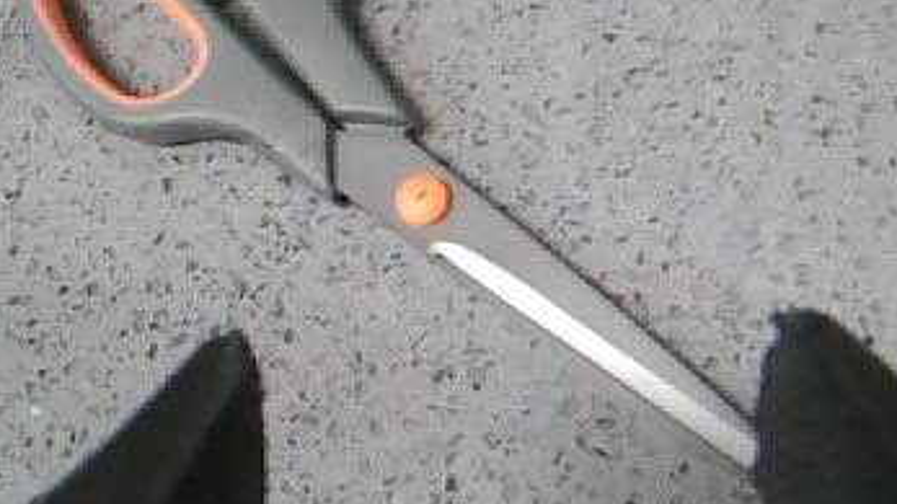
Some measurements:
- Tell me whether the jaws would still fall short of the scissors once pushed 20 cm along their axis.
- no
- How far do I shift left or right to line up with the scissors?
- My estimate is 4.6 cm left.
